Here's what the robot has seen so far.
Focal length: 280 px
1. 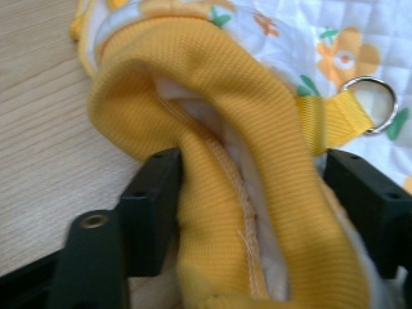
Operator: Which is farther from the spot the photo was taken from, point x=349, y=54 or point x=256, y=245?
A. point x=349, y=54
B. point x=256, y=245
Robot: A
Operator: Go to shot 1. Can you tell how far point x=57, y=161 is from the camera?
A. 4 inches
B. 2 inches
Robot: A
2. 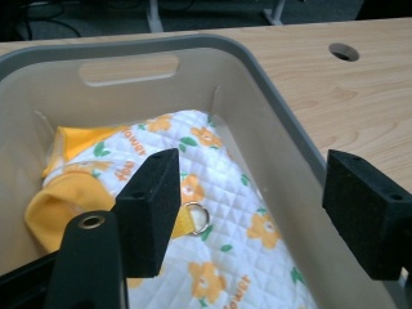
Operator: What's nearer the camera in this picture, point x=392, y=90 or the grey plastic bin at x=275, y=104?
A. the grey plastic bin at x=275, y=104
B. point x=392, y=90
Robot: A
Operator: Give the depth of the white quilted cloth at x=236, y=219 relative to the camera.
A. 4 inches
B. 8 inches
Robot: B
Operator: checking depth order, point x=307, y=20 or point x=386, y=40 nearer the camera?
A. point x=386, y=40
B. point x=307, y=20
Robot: A
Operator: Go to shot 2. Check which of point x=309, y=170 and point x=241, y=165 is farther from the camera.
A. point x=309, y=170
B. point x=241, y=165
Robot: B
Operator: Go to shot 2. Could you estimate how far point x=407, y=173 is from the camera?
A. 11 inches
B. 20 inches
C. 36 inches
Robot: A
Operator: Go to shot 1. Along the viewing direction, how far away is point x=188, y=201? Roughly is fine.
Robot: 3 inches
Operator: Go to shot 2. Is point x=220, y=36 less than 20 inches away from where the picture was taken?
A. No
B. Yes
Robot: B
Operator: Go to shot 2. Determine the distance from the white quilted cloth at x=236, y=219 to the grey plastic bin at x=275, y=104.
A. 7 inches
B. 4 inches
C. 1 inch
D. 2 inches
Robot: B
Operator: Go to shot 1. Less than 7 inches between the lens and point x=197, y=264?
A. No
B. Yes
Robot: B
